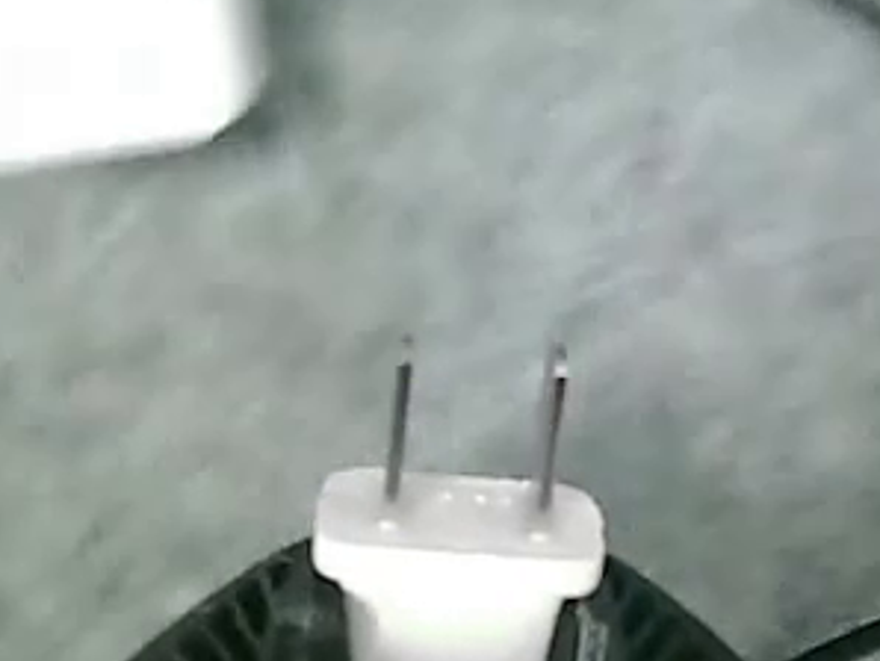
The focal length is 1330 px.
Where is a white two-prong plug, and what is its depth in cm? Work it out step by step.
Pixel: (453, 568)
Endpoints: (349, 629), (598, 576)
Span in the image = √((598 - 349)² + (629 - 576)²) = 255 px
Actual span ≈ 2.3 cm
Depth = focal length × actual span / span in the image = 1330 × 2.3 / 255 = 12.0 cm
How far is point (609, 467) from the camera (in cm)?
18.0
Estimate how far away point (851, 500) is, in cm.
18.6
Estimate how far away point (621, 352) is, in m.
0.17
